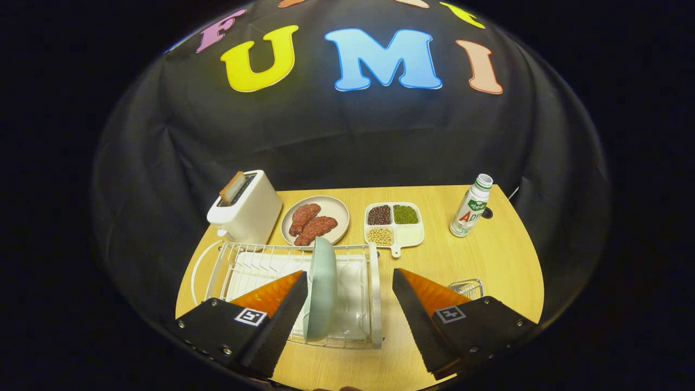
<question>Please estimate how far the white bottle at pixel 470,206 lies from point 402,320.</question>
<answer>31.0 centimetres</answer>
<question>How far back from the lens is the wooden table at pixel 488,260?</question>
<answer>32.9 centimetres</answer>
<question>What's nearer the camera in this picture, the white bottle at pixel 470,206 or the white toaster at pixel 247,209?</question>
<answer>The white bottle</answer>
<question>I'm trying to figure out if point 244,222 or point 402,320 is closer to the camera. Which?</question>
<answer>Point 402,320</answer>
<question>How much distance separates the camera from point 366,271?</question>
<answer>36.0 centimetres</answer>
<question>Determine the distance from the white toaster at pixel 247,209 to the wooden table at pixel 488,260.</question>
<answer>62.2 centimetres</answer>
